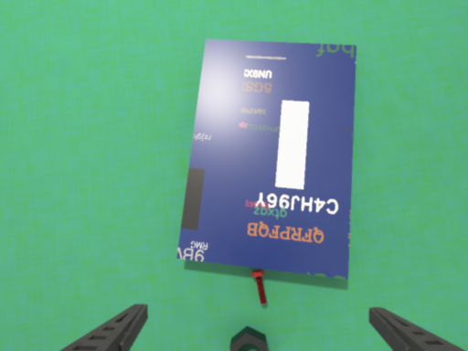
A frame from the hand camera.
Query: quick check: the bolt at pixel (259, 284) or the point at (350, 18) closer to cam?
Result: the bolt at pixel (259, 284)
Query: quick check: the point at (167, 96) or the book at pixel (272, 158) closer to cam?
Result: the book at pixel (272, 158)
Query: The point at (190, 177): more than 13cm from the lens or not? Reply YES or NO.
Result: YES
